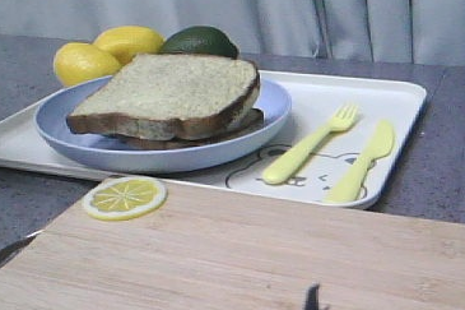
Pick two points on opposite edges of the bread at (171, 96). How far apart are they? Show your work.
Actual size ≈ 14.2 cm
Endpoints: (90, 95), (257, 99)
Size in pixels = √((257 - 90)² + (99 - 95)²) = 167 px
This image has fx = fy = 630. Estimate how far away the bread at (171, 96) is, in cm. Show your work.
Depth = focal length · actual size / size in pixels = 630 · 14.2 / 167 = 53.6 cm
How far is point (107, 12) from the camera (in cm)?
86.2
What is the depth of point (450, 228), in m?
0.399
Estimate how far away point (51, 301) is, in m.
0.354
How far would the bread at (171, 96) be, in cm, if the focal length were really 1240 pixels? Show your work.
Depth = focal length · actual size / size in pixels = 1240 · 14.2 / 167 = 105.4 cm
